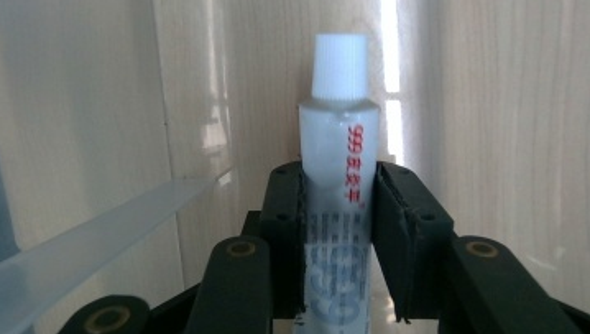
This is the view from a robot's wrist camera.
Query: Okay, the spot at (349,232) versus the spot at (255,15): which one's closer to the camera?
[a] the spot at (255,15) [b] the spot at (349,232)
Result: [b] the spot at (349,232)
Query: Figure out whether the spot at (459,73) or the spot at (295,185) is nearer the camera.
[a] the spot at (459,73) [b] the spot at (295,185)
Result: [b] the spot at (295,185)
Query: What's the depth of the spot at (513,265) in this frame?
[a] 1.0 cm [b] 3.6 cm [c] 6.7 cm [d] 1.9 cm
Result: [c] 6.7 cm
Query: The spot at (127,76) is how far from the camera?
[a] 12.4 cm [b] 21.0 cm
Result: [a] 12.4 cm
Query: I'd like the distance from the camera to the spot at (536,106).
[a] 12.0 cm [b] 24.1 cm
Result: [a] 12.0 cm
